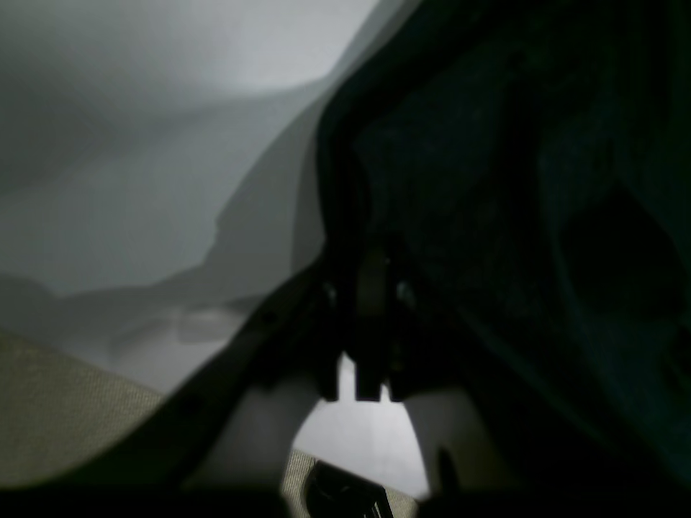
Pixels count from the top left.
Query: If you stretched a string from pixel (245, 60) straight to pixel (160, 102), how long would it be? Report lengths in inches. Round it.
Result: 1
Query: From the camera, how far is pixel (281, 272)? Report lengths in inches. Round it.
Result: 5
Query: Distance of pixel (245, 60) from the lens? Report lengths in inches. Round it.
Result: 4
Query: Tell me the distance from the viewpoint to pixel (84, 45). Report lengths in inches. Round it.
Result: 4
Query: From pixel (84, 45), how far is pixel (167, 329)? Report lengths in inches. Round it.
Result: 3
